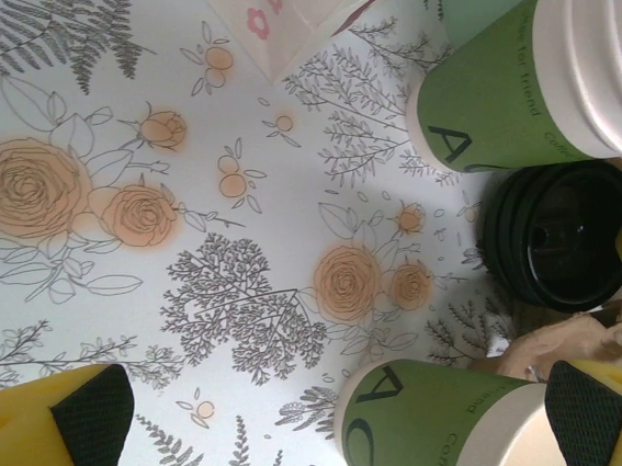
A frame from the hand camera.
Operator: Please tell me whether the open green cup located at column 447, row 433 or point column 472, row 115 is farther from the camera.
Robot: point column 472, row 115
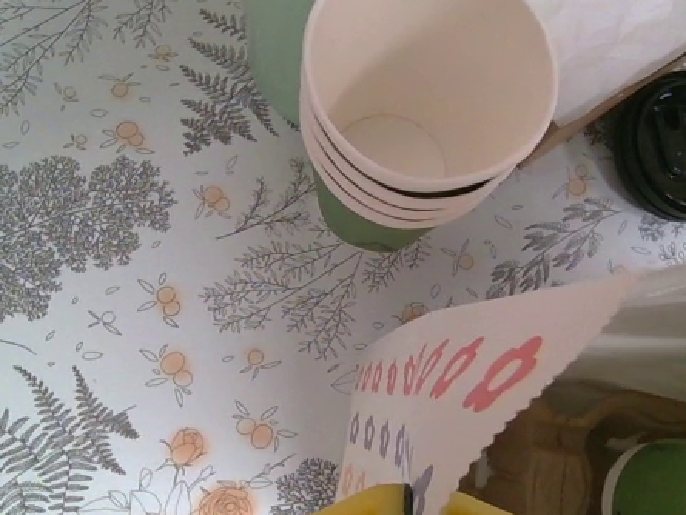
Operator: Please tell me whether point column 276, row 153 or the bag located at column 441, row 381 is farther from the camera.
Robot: point column 276, row 153
